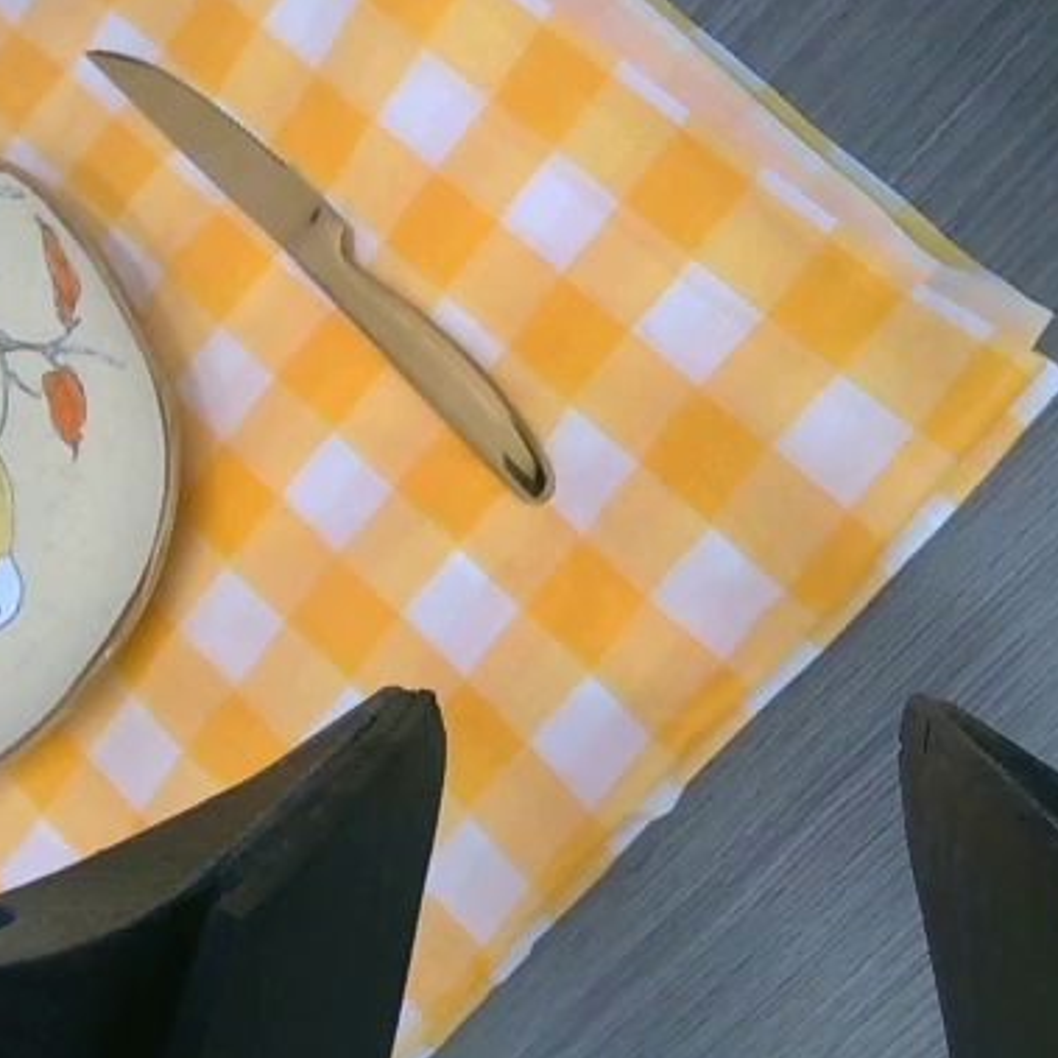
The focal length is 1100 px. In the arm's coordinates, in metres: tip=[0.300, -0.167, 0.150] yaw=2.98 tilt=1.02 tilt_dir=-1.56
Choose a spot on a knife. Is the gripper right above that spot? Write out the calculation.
Knife: at (252, 177)
Where the gripper would land: (810, 713)
Offset right in the image ≈ -0.164 m
Offset up in the image ≈ 0.159 m
Image right, in the arm's axes = (cos(yaw), sin(yaw)) = (cos(2.98), sin(2.98)) = (-0.987, 0.161)
Image up, in the arm's axes = (-sin(yaw), cos(yaw)) = (-0.161, -0.987)
Move = offset right · image right + offset up · image up = -0.164 · (-0.987, 0.161) + 0.159 · (-0.161, -0.987) = (0.136, -0.183) m
Goal = tip + move = (0.300, -0.167) + (0.136, -0.183) = (0.436, -0.350) m
Distance to move = √(0.136² + (-0.183)²) = 0.228 m
Lined up (within 0.02 m)? 0.228 ≥ 0.02, so no
